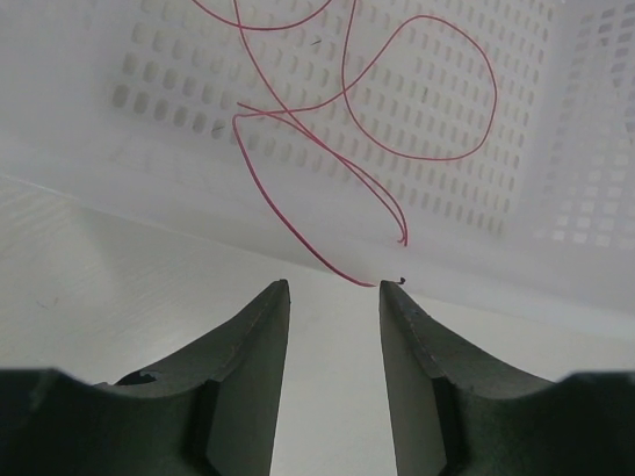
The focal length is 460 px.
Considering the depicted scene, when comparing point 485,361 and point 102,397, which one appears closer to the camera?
point 102,397

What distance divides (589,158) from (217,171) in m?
0.234

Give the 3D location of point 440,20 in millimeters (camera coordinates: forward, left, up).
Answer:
(280, -77, 136)

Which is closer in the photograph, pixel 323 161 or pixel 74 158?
pixel 74 158

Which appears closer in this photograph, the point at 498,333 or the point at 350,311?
the point at 350,311

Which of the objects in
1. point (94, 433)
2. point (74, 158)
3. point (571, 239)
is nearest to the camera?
point (94, 433)

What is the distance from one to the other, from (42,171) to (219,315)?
13.6 cm

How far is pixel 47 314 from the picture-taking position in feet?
0.702

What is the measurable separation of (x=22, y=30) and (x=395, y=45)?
0.189 meters

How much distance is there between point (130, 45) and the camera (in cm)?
21.9

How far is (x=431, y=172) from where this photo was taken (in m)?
0.283

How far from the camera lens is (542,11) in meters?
0.312

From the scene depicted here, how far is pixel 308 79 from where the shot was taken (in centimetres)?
25.1

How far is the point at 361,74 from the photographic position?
261 millimetres

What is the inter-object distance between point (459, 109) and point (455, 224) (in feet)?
0.242

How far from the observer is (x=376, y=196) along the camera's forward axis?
10.58 inches

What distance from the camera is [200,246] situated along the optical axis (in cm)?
23.8

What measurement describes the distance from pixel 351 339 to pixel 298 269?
0.179 ft

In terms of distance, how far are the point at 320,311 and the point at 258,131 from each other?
0.106 meters

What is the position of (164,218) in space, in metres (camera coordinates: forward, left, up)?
(0.135, 0.045, 0.006)

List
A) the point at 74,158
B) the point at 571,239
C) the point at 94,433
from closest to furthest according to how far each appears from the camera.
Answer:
the point at 94,433 → the point at 74,158 → the point at 571,239

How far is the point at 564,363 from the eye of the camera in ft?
1.141

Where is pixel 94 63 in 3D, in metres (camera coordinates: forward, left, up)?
(0.214, 0.103, 0.081)
